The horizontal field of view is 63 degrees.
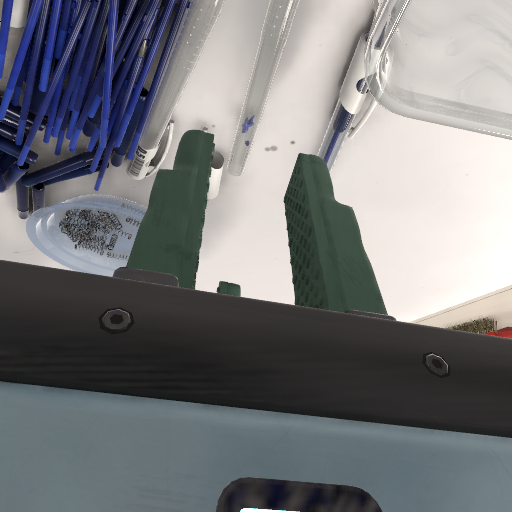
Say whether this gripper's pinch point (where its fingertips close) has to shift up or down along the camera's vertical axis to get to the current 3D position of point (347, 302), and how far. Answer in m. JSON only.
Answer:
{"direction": "down", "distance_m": 0.042}

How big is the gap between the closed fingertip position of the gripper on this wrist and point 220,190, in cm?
10.4

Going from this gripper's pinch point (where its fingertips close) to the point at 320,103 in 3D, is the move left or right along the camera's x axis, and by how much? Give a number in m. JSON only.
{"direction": "right", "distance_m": 0.031}

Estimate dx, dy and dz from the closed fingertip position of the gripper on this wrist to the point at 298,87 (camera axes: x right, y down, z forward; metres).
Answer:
(0.020, -0.042, 0.033)

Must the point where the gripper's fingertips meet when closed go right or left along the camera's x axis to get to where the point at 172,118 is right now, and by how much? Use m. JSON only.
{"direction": "left", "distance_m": 0.039}

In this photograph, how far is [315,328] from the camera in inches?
2.65

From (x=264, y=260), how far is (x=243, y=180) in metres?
0.098

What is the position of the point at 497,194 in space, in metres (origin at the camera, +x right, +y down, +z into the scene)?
(0.136, -0.035, 0.234)

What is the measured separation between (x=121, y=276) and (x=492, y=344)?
0.225 feet

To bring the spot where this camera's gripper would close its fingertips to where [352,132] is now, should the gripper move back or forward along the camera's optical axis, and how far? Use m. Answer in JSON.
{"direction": "forward", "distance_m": 0.039}

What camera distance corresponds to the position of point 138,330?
59 millimetres

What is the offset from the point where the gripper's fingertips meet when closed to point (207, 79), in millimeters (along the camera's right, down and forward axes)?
(-20, -46, 33)

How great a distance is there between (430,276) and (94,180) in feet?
0.833

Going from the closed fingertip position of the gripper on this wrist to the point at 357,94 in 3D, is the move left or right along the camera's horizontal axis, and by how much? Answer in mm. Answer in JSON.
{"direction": "right", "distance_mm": 43}

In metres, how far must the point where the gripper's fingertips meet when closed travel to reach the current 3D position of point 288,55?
0.056

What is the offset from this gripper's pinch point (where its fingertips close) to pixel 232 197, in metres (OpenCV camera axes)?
(-0.013, -0.004, 0.107)

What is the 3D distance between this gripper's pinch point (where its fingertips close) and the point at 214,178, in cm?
7.8

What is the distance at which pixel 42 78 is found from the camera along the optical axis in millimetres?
174

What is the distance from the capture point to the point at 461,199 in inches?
9.47

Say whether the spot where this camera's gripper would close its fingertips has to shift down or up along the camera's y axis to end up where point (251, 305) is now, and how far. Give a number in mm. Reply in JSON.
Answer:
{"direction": "down", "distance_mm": 40}
